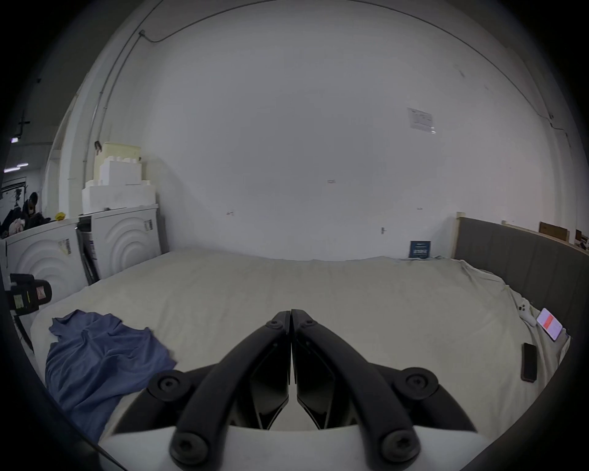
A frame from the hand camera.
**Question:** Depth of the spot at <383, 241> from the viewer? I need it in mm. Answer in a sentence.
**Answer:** In camera coordinates, the spot at <383, 241> has a depth of 1011 millimeters.

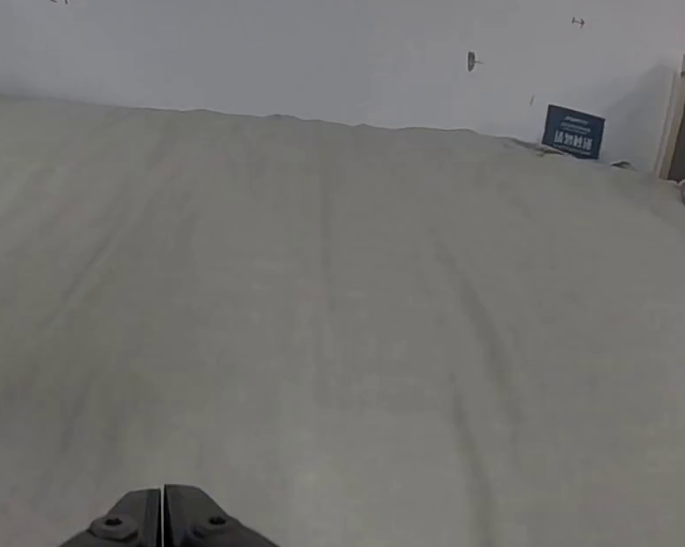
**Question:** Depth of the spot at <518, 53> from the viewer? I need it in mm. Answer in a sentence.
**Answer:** In camera coordinates, the spot at <518, 53> has a depth of 1094 millimeters.

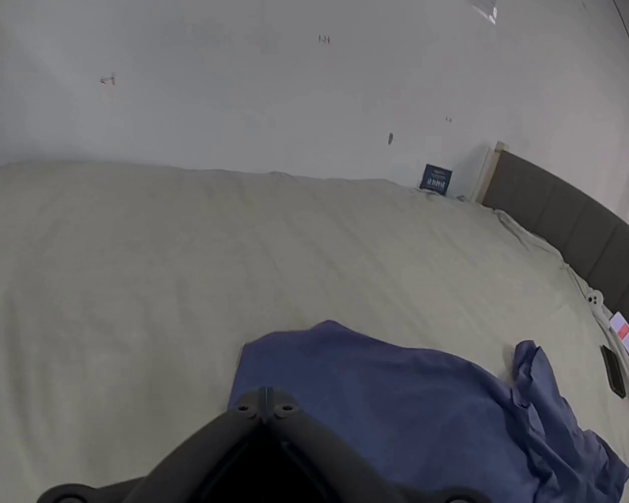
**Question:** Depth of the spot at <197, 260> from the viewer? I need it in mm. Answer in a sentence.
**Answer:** In camera coordinates, the spot at <197, 260> has a depth of 371 millimeters.

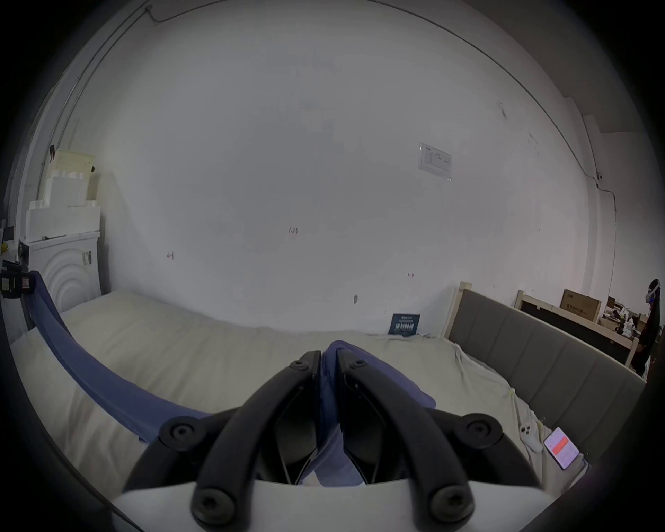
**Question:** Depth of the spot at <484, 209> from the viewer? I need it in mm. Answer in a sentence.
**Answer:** In camera coordinates, the spot at <484, 209> has a depth of 958 millimeters.

